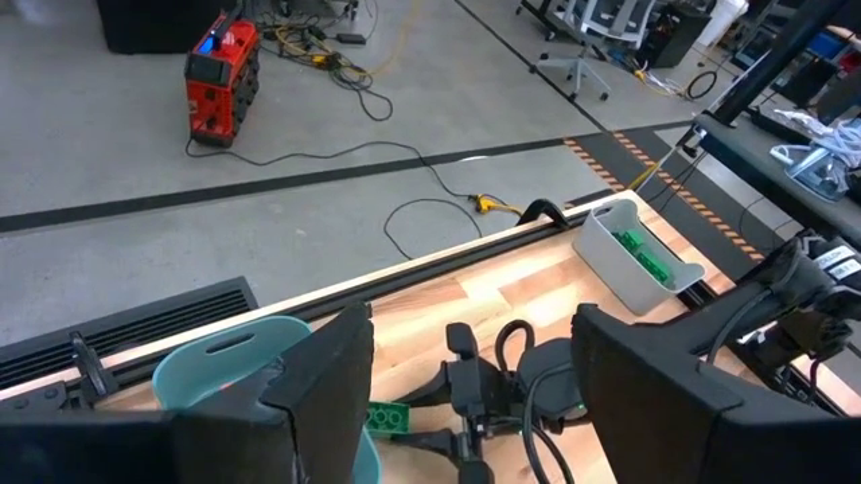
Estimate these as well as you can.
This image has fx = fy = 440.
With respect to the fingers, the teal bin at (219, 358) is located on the left.
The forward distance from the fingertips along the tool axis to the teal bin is twenty-eight centimetres.
